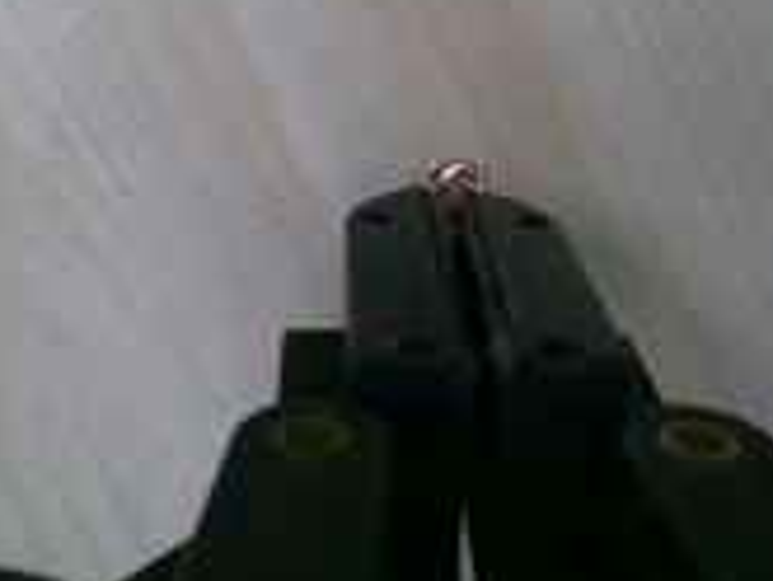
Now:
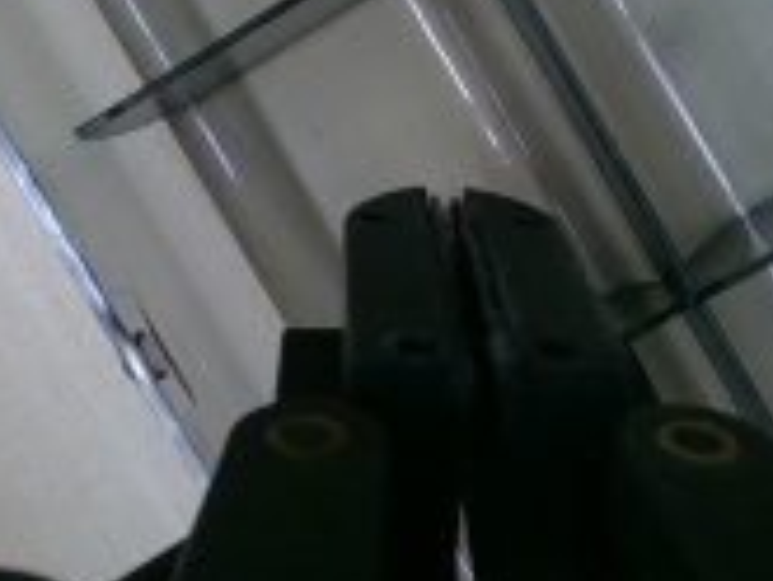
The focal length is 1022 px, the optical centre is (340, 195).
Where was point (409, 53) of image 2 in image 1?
out of view
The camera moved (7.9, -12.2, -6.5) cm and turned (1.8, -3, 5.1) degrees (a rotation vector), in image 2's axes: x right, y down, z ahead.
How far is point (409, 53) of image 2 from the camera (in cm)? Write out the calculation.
Match in image 1: out of view, so can't triangulate
Depth ≈ 15.6 cm
